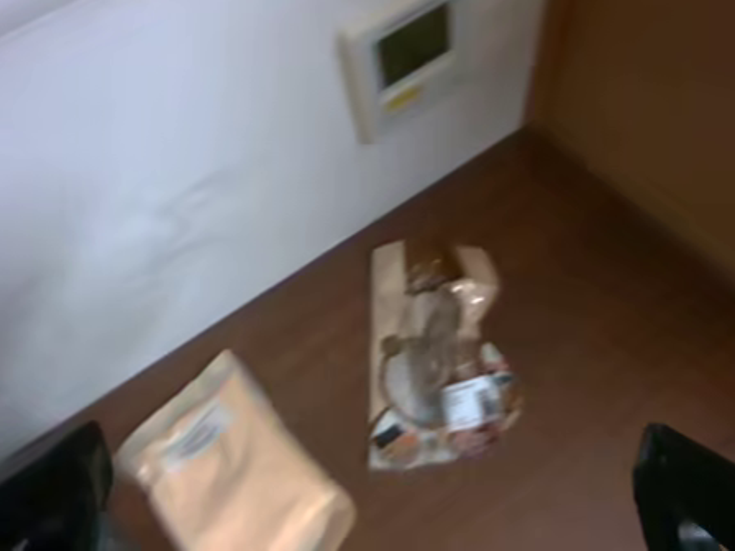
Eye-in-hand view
Test item: indicate whether the beige translucent bag near (243,496) is located left or right of the gripper.
=> left
How far does the arm still need to advance before the fingertips are even with the beige translucent bag near (243,496)?
=> 276 millimeters
